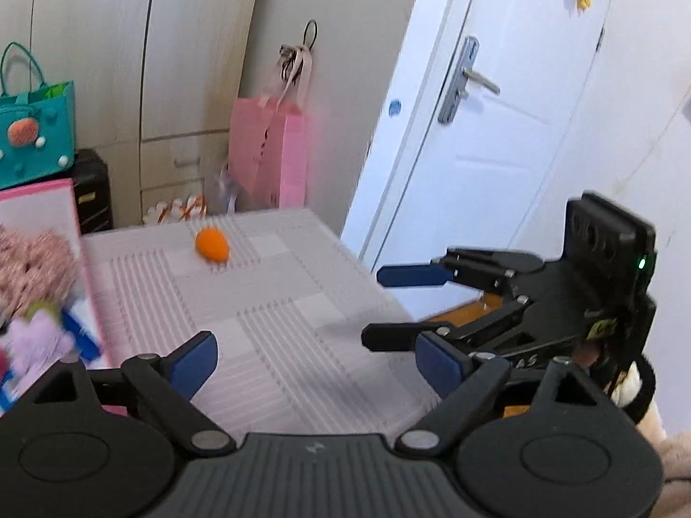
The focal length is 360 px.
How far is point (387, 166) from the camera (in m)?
0.776
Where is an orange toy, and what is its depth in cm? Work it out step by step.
Pixel: (213, 245)
Endpoints: (212, 225), (212, 264)
Apparent span = 264 - 225 = 39 px
True span ≈ 5.0 cm
Depth = focal length * true span / apparent span = 360 * 5.0 / 39 = 46.2 cm
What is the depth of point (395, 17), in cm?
58.1
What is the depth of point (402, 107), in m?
0.687
